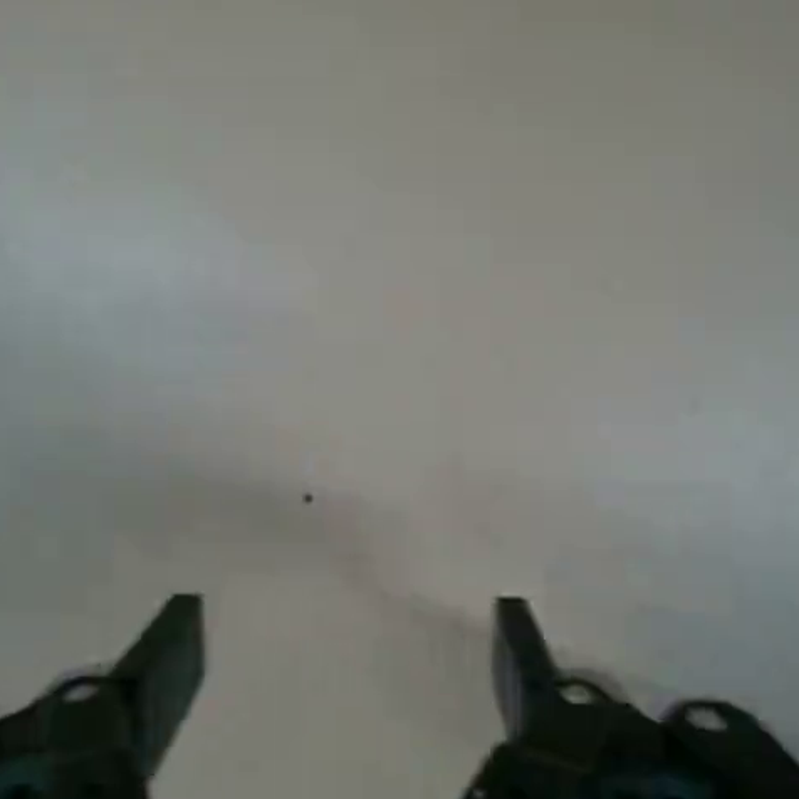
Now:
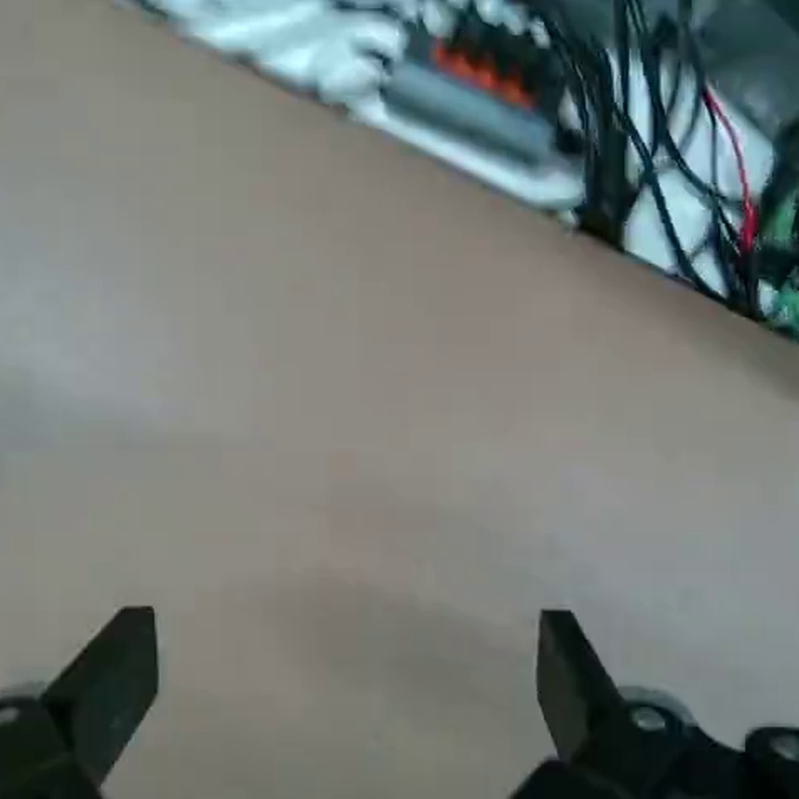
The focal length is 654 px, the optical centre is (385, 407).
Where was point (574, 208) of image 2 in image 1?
out of view
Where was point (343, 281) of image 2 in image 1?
out of view
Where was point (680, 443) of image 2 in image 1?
[599, 40]
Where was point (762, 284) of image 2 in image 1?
out of view
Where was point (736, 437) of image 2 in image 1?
[691, 29]
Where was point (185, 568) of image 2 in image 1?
out of view
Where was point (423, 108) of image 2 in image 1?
out of view
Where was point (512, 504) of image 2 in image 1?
[340, 125]
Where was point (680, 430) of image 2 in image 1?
[599, 20]
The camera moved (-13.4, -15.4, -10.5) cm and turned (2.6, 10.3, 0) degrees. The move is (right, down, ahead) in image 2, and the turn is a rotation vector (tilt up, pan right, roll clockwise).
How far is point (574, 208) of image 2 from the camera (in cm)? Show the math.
Same point in image 1: out of view, so can't triangulate
Depth ~ 38.7 cm
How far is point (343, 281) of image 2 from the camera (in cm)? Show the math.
Same point in image 1: out of view, so can't triangulate
Depth ~ 35.4 cm
